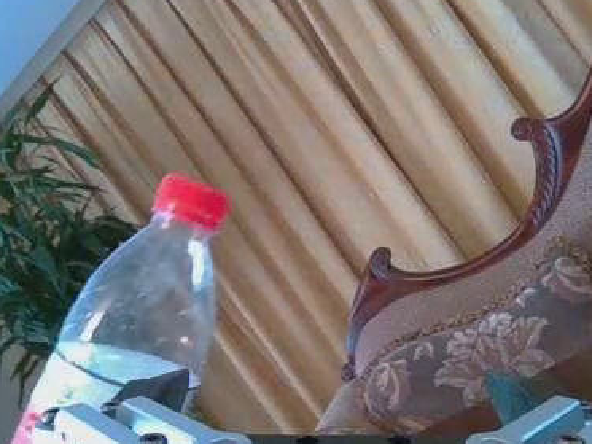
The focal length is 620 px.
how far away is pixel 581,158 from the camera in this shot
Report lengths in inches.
64.4
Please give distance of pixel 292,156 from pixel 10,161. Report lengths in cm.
103.7
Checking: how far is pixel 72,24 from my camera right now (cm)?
264.5
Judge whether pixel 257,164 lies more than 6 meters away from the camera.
nope
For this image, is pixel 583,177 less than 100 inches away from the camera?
yep
